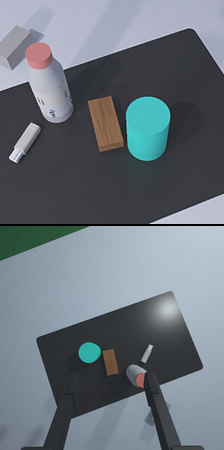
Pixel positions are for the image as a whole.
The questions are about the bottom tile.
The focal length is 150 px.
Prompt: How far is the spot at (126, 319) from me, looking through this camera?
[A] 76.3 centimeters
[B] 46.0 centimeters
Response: [B] 46.0 centimeters

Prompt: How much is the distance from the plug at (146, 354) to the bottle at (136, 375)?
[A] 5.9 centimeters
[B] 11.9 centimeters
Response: [B] 11.9 centimeters

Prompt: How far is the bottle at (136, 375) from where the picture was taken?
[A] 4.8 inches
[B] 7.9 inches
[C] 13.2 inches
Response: [C] 13.2 inches

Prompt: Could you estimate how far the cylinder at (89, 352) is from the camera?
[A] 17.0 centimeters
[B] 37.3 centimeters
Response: [B] 37.3 centimeters

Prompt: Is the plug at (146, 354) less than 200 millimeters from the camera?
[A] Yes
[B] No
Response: [B] No

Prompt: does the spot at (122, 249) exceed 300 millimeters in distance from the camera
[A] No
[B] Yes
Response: [B] Yes

